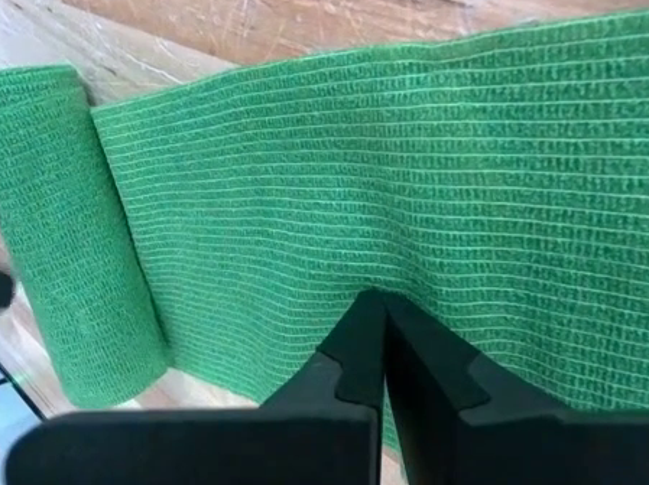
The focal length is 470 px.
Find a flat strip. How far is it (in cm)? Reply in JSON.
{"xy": [479, 158], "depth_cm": 7.4}
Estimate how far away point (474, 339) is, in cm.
8.6
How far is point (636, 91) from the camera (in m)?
0.06
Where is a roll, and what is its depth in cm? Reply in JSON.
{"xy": [54, 230], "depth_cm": 13.2}
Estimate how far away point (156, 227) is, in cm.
13.5
